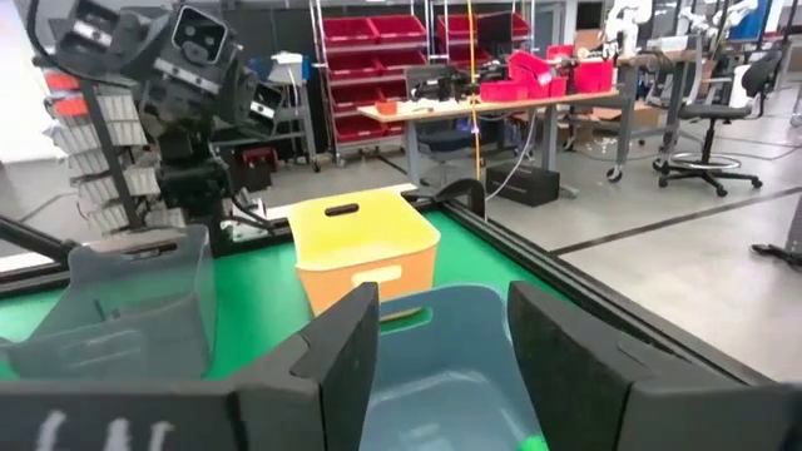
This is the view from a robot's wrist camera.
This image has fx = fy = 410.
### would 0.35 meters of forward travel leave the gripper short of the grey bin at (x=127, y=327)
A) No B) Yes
A) No

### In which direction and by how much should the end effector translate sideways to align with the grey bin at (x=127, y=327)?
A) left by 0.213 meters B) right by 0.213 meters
A) left by 0.213 meters

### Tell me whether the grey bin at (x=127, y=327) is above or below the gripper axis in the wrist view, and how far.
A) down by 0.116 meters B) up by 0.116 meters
A) down by 0.116 meters

